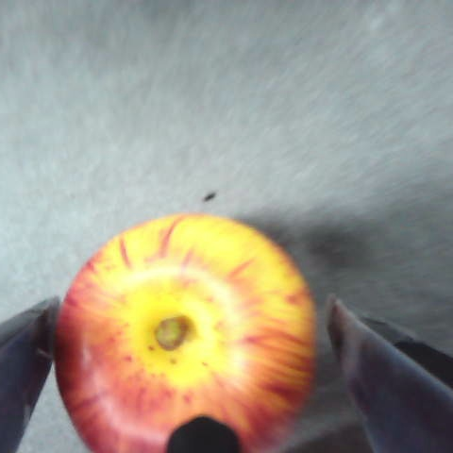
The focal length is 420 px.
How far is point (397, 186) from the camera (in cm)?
16.1
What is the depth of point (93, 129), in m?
0.171
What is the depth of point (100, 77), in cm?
17.3
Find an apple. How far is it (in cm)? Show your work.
Pixel: (183, 334)
Edges: (56, 333), (313, 333)
Apparent size = 313 - 56 = 257 px
True size ≈ 6.2 cm
Distance from the camera = focal length × true size / apparent size = 420 × 6.2 / 257 = 10.1 cm
